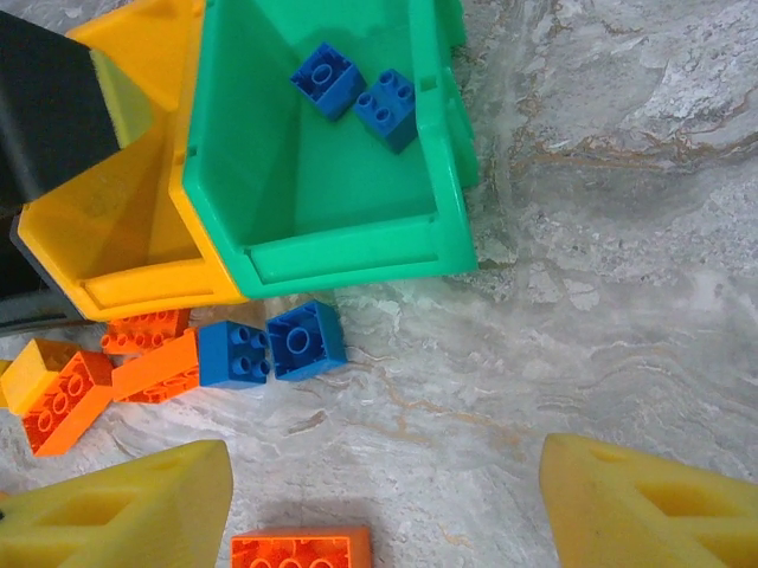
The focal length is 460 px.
> Does the yellow brick at (43, 357) fall inside the left half of the frame?
yes
> If I drag the blue brick at (306, 334) straight toward the orange-red studded plastic brick at (77, 397), which way does it move in the image, right or left?
left
> Rotate the picture 90 degrees clockwise: which edge, bottom or top, is the yellow brick at (43, 357) now closer to?
top
> Which side of the image has the orange-red studded plastic brick at (77, 397) in it, left or right?
left
